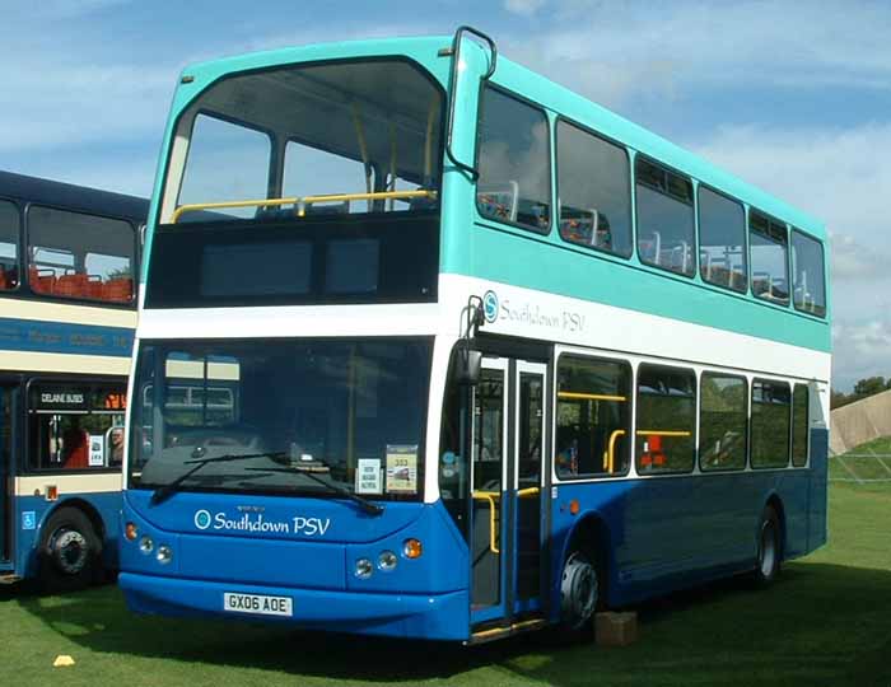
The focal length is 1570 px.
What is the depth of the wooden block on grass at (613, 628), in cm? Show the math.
Edge pixels: (593, 627), (638, 627)
Physical span ≈ 37.5 cm
Span in pixels = 638 - 593 = 45 px
Distance from the camera = focal length · physical span / span in pixels = 1570 · 37.5 / 45 = 1308.3 cm
